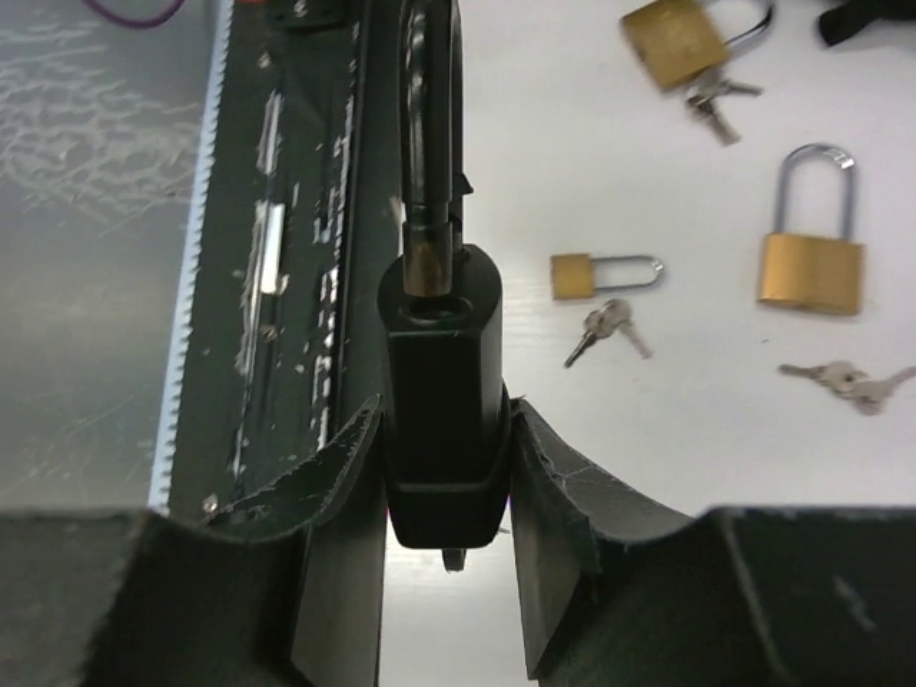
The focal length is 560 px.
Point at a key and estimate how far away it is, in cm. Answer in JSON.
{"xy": [704, 108], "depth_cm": 38.6}
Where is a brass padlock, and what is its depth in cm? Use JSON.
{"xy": [574, 268], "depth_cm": 36.9}
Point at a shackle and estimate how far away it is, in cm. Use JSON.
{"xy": [835, 153], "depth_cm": 36.8}
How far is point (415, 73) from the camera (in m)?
0.091
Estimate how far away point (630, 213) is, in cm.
38.3
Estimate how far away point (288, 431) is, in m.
0.386
